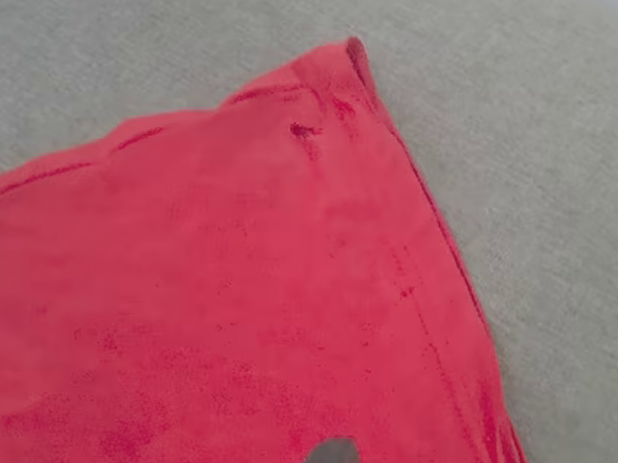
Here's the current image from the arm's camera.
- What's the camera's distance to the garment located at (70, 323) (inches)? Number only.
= 10.1
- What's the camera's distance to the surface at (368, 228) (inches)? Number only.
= 9.8
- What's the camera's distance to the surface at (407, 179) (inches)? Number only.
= 10.1
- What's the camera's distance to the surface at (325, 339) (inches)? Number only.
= 9.2
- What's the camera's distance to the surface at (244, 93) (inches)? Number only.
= 11.3
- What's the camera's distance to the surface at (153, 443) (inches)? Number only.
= 9.0
